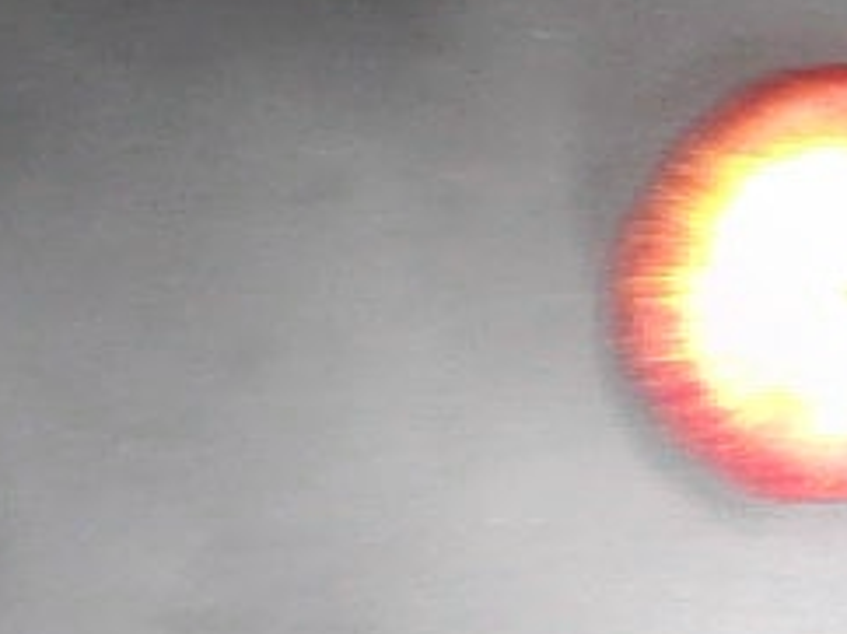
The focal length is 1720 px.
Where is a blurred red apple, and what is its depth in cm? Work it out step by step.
Location: (841, 274)
Edge pixels: (838, 71), (838, 499)
Size in pixels = 499 - 71 = 428 px
True size ≈ 7.2 cm
Depth = focal length × true size / size in pixels = 1720 × 7.2 / 428 = 28.9 cm
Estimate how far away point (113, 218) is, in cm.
36.0
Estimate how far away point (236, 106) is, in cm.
35.8
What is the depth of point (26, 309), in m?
0.361
